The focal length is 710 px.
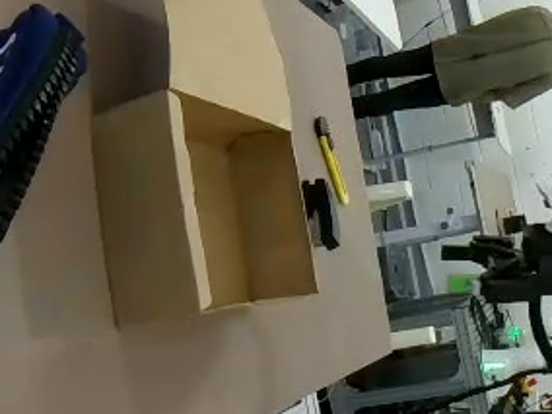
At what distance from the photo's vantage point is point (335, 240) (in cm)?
98.1

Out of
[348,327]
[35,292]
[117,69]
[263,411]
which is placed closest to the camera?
[35,292]

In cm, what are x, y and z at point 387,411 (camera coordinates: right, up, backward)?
(44.0, -82.9, -275.6)

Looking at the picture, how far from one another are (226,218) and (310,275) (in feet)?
0.365

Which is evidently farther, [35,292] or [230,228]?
[230,228]

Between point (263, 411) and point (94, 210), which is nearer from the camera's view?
point (94, 210)

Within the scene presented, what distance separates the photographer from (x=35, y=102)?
389 mm

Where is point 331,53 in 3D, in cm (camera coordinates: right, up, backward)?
(9.1, 26.6, -120.1)

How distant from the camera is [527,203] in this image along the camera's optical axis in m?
4.005

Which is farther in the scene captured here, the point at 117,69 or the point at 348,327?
the point at 348,327

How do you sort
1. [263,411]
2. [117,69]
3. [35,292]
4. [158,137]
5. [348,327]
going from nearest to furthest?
[35,292], [158,137], [117,69], [263,411], [348,327]

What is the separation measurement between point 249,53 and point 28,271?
13.32 inches

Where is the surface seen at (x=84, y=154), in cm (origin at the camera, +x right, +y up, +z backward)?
(-16.2, 4.4, -57.8)

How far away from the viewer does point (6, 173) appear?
0.372 meters

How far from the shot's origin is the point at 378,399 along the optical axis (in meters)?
2.625

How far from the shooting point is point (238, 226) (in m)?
0.798

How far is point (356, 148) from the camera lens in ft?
4.070

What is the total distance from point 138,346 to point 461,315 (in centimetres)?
210.7

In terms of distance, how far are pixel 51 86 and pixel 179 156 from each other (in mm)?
168

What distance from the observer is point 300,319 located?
0.894 metres

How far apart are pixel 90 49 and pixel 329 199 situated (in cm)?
46.2

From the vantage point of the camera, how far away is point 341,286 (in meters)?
1.045

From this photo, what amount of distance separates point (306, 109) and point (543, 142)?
3.263 metres
